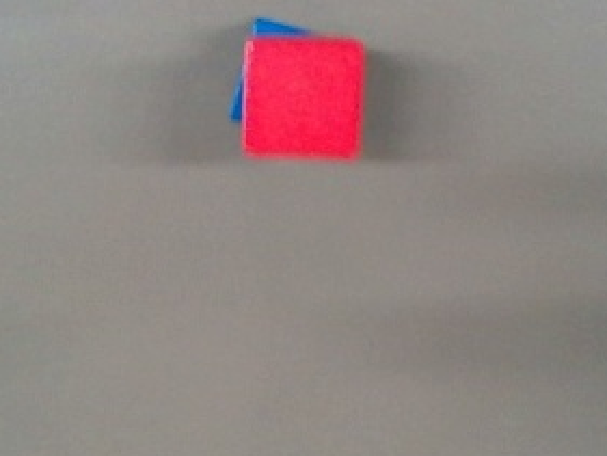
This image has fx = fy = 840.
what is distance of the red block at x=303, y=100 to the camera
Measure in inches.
The red block at x=303, y=100 sits about 14 in away.

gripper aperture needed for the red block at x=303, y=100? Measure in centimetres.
The red block at x=303, y=100: about 5 cm.

